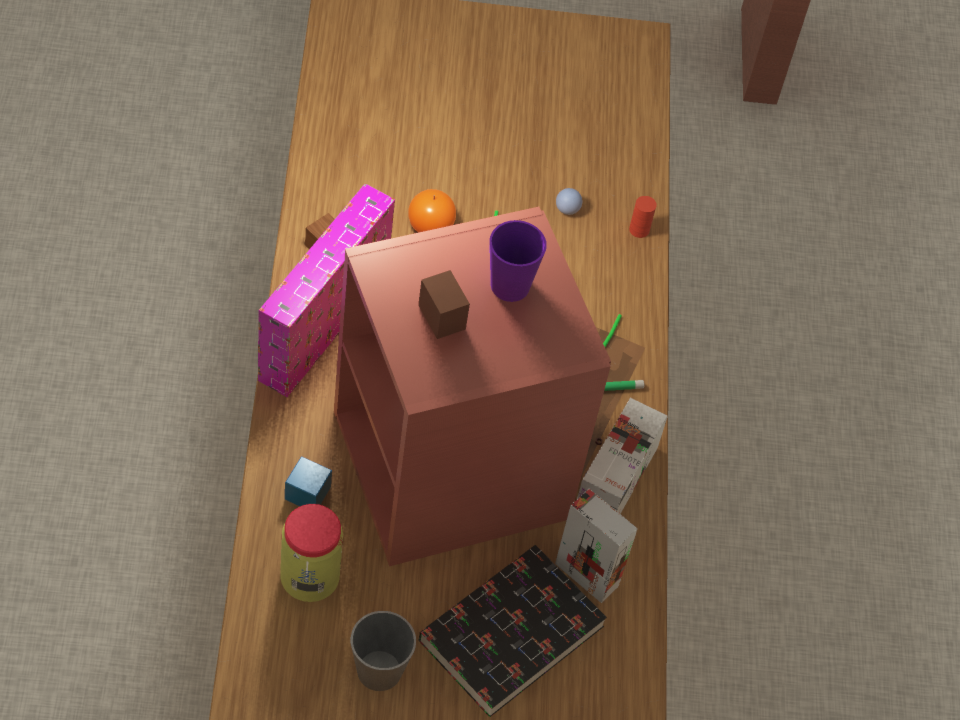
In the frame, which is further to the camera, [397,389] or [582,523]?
[582,523]

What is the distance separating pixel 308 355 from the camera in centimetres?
307.4

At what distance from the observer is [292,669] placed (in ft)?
9.306

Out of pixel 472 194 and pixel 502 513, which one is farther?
pixel 472 194

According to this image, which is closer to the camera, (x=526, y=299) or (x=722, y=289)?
(x=526, y=299)

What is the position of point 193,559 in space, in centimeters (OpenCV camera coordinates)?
(-51.1, 35.6, 367.1)

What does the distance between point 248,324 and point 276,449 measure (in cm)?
96.7

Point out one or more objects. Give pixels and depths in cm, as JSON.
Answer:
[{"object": "jar", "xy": [311, 553], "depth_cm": 278.0}, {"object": "block", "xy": [443, 304], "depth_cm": 263.7}]

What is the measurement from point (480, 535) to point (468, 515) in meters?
0.075

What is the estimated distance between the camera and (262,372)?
120.78 inches

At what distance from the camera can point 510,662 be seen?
2842 millimetres

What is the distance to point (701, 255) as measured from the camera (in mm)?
4166

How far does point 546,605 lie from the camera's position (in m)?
2.897

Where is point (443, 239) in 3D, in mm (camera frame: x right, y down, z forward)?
(-49, -162, 2768)

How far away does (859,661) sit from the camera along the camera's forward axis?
3.686m

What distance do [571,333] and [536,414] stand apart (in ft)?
0.384

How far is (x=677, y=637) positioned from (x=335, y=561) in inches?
40.83

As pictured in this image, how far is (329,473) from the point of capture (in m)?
2.959
